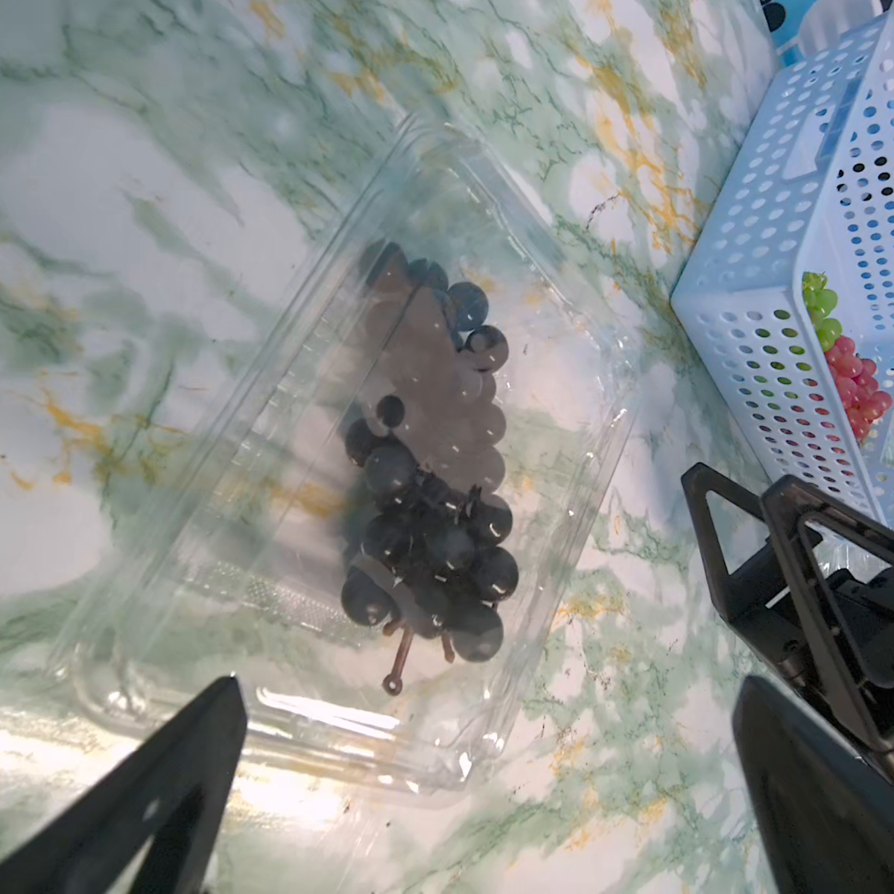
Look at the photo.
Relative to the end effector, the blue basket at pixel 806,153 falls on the right.
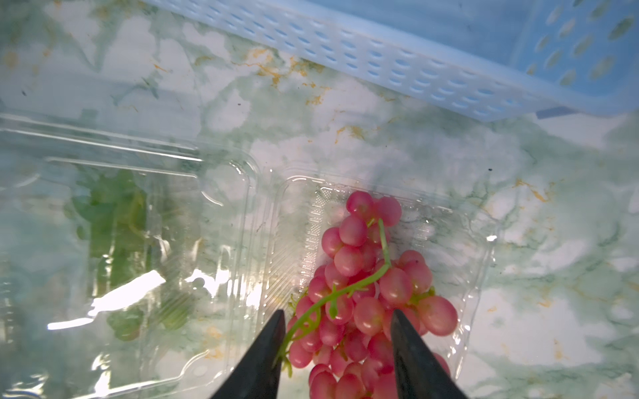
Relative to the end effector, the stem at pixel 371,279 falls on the right.
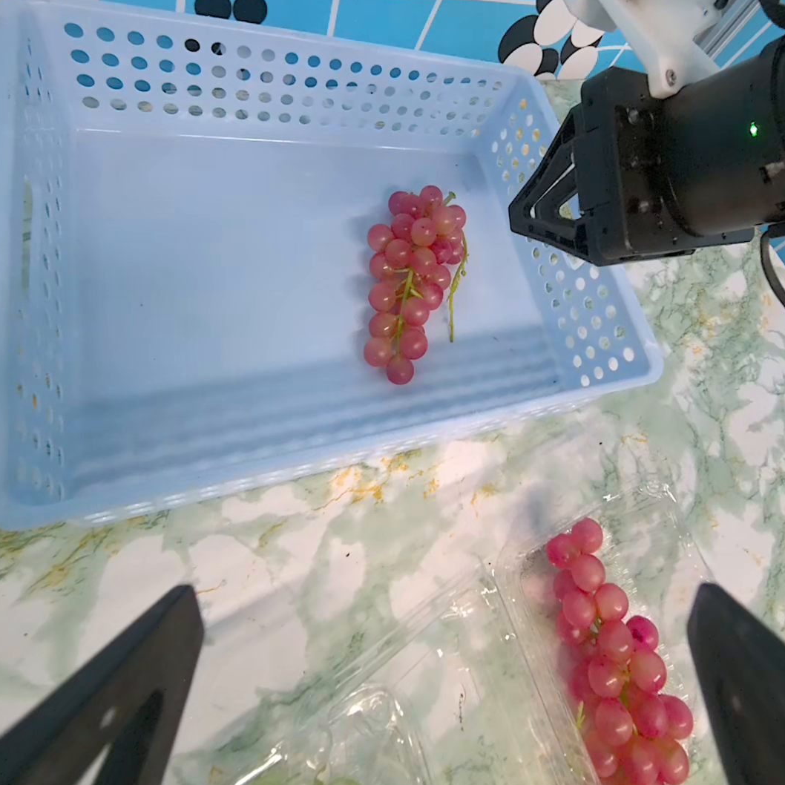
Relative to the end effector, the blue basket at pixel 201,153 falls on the left.
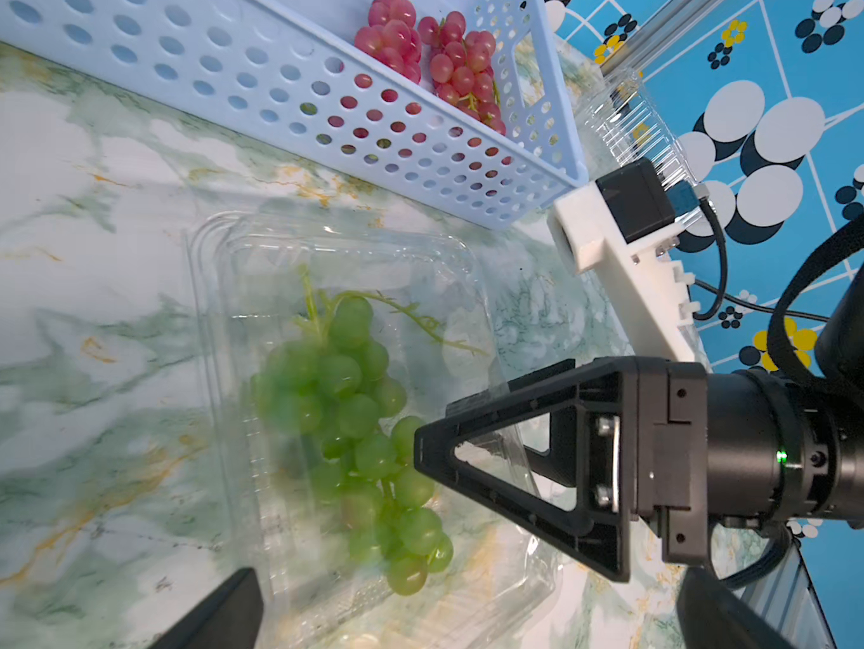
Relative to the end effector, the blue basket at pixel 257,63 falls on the left.
